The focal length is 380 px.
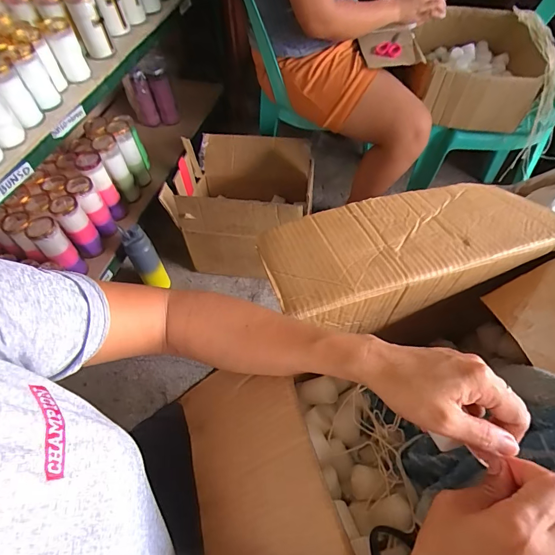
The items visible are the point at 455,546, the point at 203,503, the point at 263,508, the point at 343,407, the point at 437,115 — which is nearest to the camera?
the point at 455,546

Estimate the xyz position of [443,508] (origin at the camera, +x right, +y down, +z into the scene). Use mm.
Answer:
(117, 162, 265)

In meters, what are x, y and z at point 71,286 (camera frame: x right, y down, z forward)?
(-0.163, 0.007, 0.299)

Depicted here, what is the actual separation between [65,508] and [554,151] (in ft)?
4.43

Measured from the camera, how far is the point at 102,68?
1034 millimetres

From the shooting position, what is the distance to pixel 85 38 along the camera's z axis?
1.03 metres

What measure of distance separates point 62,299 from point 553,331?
48.9 cm

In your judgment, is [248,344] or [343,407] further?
[343,407]

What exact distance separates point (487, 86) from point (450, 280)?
0.76m

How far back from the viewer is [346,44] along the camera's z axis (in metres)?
1.02

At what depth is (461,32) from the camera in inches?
45.93

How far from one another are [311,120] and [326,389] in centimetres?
85.6

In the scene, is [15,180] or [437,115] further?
[437,115]

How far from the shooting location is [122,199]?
128.1 cm

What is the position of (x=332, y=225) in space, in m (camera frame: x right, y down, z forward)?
(0.072, -0.068, 0.495)

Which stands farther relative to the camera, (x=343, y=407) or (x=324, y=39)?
(x=324, y=39)

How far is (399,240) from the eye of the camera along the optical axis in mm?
463

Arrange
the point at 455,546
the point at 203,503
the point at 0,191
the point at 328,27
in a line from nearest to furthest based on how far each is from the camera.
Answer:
the point at 455,546
the point at 203,503
the point at 0,191
the point at 328,27

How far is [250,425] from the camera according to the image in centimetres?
37.7

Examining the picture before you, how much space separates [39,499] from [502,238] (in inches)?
19.94

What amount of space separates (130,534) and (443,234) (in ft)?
1.43

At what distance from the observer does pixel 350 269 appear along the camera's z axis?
0.43 m

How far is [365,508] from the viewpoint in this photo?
1.499 ft
